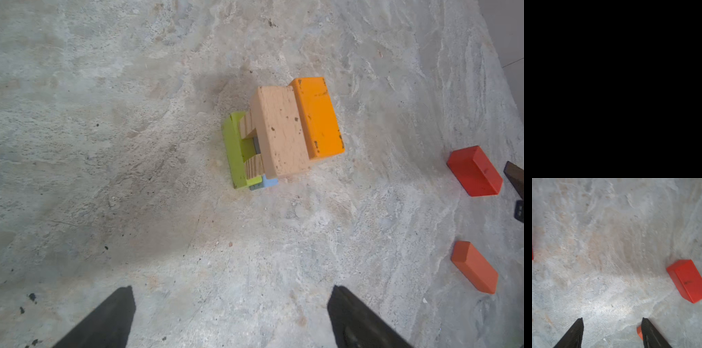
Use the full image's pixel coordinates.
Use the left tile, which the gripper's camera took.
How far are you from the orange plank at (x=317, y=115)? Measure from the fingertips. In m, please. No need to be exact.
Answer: Roughly 0.13 m.
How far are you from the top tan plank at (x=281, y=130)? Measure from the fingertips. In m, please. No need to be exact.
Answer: Roughly 0.10 m.
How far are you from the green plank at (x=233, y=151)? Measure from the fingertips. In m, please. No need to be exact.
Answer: Roughly 0.13 m.
